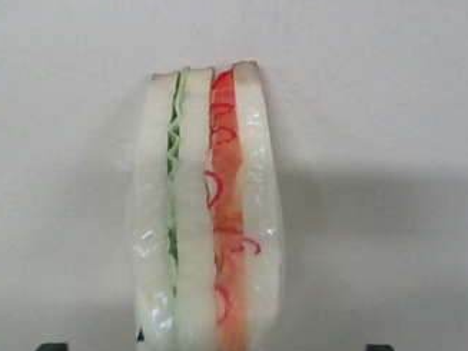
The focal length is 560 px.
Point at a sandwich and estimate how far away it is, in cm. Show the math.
Location: (205, 260)
Edge pixels: (134, 283), (281, 276)
Apparent span = √((281 - 134)² + (283 - 276)²) = 147 px
Physical span ≈ 4.7 cm
Depth = focal length · physical span / apparent span = 560 · 4.7 / 147 = 17.9 cm
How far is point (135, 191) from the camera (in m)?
0.191
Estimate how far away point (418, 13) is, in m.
0.239
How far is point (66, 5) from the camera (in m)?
0.230
